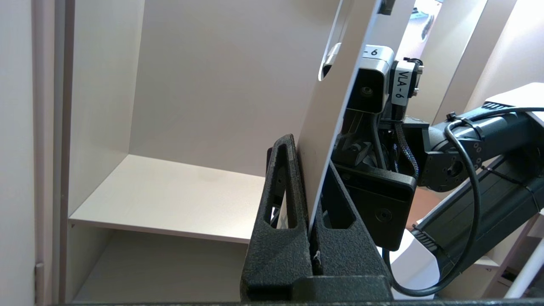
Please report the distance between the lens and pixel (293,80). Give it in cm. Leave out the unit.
120.6
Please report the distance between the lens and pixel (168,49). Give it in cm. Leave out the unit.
109.9
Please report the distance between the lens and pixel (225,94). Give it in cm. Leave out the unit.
119.2
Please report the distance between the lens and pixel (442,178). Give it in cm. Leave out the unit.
29.3
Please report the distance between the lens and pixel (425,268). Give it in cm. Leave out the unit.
32.7
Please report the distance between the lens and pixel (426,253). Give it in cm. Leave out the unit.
33.2
